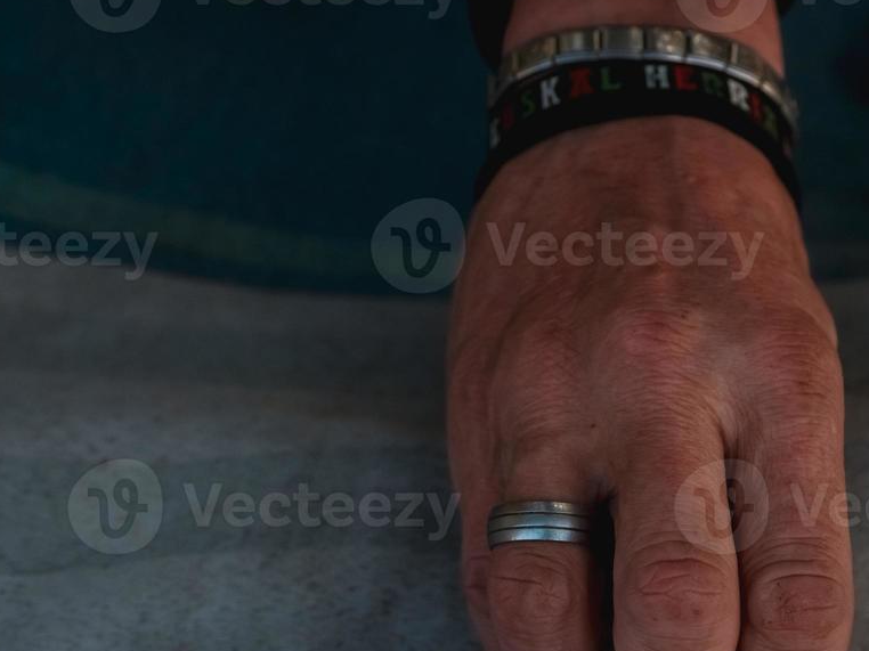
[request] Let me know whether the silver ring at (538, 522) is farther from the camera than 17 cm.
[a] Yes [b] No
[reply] a
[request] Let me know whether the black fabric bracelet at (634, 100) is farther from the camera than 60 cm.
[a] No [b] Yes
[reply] a
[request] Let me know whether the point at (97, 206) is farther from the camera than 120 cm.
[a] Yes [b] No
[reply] b
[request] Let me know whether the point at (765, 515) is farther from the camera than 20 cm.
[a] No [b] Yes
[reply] b
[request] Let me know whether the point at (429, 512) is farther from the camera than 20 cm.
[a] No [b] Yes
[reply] b
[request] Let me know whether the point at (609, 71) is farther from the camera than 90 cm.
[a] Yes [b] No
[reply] b
